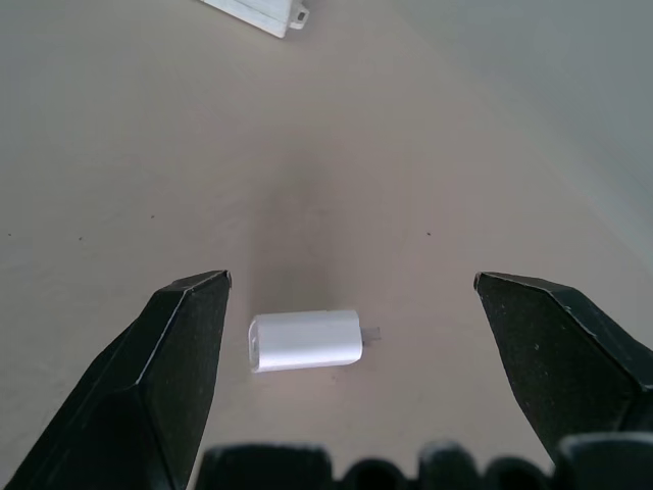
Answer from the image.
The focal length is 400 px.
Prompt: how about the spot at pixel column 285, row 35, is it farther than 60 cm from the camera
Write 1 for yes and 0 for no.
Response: 0

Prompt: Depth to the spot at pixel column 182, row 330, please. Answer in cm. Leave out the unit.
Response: 7.1

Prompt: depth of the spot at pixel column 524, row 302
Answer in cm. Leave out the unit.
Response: 8.2

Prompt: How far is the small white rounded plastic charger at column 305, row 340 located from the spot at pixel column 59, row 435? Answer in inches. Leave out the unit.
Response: 5.1

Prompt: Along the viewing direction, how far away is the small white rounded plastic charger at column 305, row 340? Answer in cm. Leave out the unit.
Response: 18.1

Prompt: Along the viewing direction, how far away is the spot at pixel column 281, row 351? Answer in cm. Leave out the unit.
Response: 17.7

